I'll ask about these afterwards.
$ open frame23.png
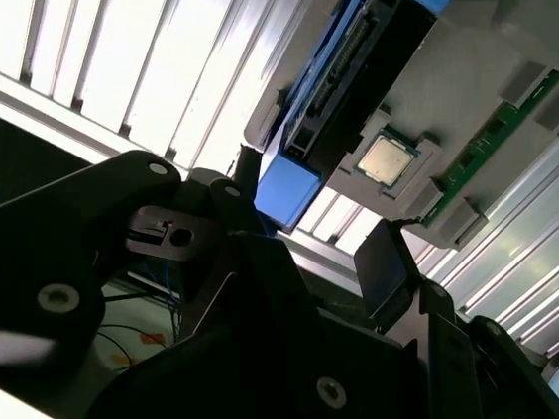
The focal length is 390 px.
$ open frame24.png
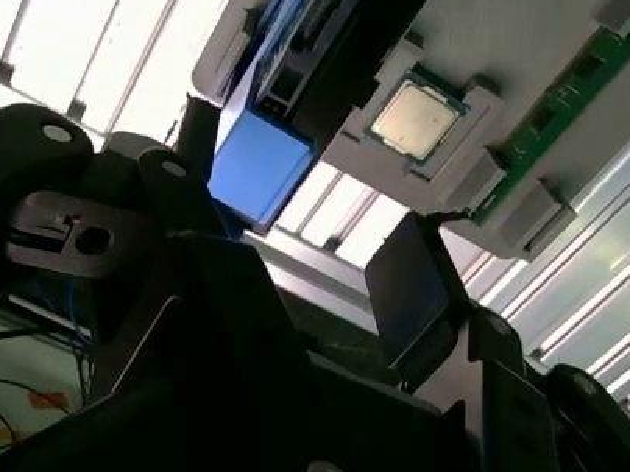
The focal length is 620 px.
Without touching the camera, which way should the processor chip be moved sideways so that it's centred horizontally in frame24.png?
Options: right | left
left

